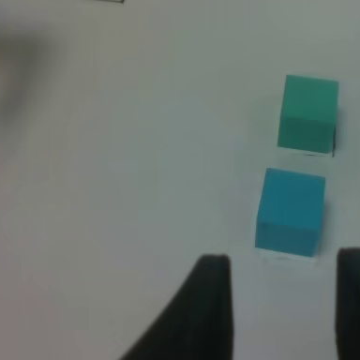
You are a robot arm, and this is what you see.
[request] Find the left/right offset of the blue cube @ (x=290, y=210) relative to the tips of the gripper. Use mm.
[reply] 23 right
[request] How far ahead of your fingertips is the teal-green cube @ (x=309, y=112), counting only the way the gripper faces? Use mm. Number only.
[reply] 288
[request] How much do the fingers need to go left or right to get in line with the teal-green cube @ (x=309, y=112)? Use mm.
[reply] 42 right
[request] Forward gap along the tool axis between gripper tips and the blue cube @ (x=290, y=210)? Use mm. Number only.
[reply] 217
